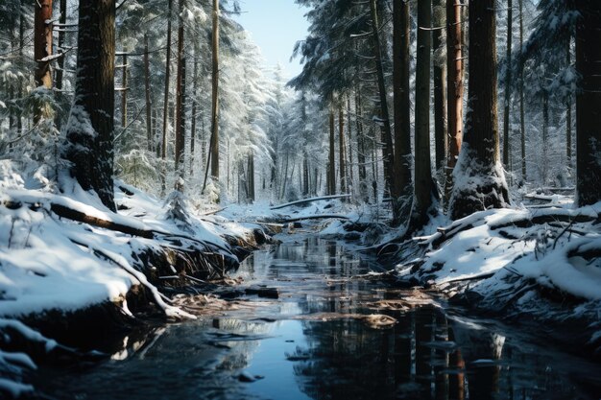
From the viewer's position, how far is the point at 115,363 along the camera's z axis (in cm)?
341

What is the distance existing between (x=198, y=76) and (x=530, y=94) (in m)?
17.0

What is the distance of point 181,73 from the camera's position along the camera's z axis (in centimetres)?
1764

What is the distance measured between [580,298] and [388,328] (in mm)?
1838

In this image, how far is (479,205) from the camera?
8.31 metres

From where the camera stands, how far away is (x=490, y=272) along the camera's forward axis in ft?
20.1

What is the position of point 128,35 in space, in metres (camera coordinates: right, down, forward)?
(-7.08, -6.79, 18.59)

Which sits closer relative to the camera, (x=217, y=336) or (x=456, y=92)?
(x=217, y=336)

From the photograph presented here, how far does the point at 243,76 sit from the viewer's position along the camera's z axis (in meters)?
33.2

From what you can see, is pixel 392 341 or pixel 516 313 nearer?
pixel 392 341

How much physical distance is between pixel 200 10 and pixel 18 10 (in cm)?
603

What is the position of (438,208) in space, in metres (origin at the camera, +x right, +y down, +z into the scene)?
(3.23, 0.20, 10.59)

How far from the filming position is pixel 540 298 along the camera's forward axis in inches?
196

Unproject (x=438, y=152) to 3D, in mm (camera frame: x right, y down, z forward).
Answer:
(4198, -1463, 13789)

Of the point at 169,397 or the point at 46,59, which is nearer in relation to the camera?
the point at 169,397

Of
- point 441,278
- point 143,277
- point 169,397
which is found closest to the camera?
point 169,397

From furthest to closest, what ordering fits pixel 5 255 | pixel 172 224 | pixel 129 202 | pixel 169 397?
pixel 129 202 > pixel 172 224 > pixel 5 255 > pixel 169 397

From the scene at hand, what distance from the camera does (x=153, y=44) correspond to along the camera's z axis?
23.1m

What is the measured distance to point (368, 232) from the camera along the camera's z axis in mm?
15164

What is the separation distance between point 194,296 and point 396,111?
30.0 ft

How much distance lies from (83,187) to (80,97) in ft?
4.61

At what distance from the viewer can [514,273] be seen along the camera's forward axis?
5.54m

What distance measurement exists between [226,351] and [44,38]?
9346 mm
